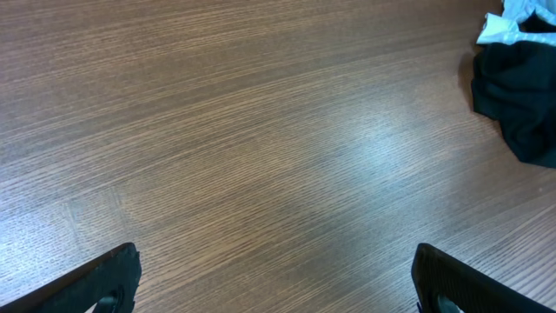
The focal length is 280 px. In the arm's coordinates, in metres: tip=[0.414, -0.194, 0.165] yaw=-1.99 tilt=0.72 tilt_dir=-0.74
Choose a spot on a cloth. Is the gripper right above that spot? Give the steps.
Cloth: at (514, 81)
Going straight down, the gripper lands at: (226, 232)
Offset right in the picture ~ 0.343 m
Offset up in the picture ~ 0.183 m
Picture right, in the arm's axes = (cos(yaw), sin(yaw)) = (cos(-1.99), sin(-1.99)) = (-0.407, -0.913)
Picture up, in the arm's axes = (-sin(yaw), cos(yaw)) = (0.913, -0.407)
Move = offset right * picture right + offset up * picture up = 0.343 * (-0.407, -0.913) + 0.183 * (0.913, -0.407) = (0.027, -0.388) m
Goal = tip + move = (0.414, -0.194) + (0.027, -0.388) = (0.441, -0.582) m
Distance to move = sqrt(0.027**2 + (-0.388)**2) = 0.389 m
Lined up (within 0.02 m)? 0.389 >= 0.02, so no
